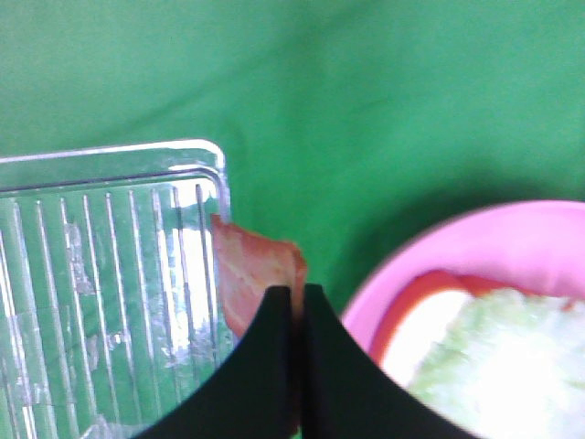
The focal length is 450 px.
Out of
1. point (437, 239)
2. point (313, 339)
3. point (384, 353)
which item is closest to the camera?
point (313, 339)

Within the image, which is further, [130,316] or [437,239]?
[130,316]

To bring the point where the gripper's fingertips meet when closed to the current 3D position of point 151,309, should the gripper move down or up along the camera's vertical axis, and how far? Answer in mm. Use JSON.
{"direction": "down", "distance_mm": 25}

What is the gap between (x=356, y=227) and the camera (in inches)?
9.29

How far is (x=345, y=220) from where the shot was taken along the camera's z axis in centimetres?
23.5

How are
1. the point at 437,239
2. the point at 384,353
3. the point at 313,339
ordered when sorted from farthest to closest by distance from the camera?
the point at 384,353 → the point at 437,239 → the point at 313,339

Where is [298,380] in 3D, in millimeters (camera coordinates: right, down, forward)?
(2, 41, 102)

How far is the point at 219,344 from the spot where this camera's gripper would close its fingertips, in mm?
132

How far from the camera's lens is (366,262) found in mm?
239

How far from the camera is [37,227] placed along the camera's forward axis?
223mm

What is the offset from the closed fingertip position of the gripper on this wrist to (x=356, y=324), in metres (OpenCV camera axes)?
(0.034, 0.031, 0.107)

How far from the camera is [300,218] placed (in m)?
0.23

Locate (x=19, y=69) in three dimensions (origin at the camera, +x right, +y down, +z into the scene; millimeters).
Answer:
(-126, -61, 211)

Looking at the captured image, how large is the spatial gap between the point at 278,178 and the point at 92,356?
0.435ft

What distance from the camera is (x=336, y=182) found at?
231mm

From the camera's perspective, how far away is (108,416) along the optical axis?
0.24 metres

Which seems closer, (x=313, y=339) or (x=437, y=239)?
(x=313, y=339)

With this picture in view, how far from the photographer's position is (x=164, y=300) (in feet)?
0.77

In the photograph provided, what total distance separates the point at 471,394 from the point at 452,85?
0.15m

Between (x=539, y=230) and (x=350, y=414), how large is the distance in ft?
0.66

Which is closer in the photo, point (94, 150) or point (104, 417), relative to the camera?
point (94, 150)

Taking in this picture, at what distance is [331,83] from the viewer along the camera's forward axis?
0.22m

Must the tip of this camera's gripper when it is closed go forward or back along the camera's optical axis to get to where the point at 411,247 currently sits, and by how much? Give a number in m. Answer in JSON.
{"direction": "forward", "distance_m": 0.086}

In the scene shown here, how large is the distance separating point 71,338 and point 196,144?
11.9 cm

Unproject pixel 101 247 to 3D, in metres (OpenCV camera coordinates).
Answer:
(-0.094, 0.024, 0.227)

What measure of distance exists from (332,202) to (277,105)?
5.6cm

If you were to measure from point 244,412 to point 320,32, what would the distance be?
19.0cm
